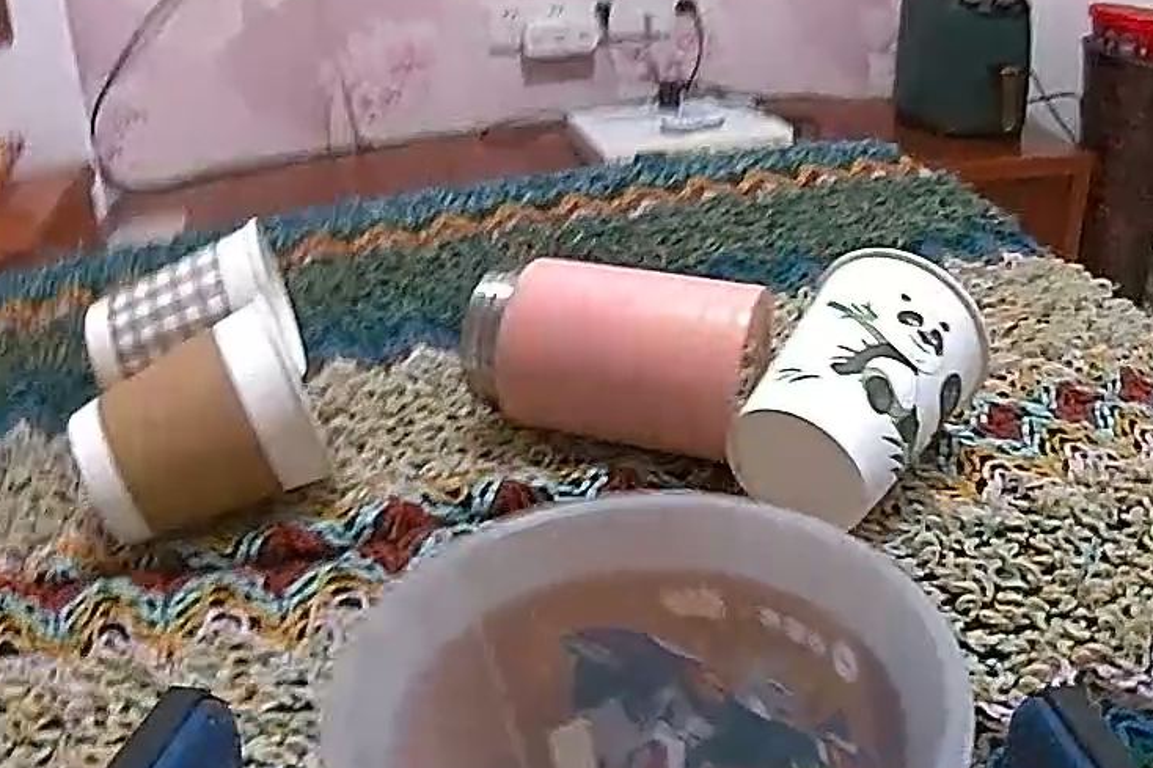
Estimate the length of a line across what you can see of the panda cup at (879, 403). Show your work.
Actual size ≈ 5.9 cm
Edges: (782, 342), (933, 438)
Size in pixels = √((933 − 782)² + (438 − 342)²) = 179 px
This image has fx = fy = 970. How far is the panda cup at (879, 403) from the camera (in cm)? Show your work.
Depth = focal length × actual size / size in pixels = 970 × 5.9 / 179 = 32.0 cm
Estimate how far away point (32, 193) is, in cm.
128.9
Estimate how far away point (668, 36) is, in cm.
168.3
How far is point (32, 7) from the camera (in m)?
1.26
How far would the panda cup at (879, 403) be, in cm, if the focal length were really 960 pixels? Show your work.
Depth = focal length × actual size / size in pixels = 960 × 5.9 / 179 = 31.6 cm
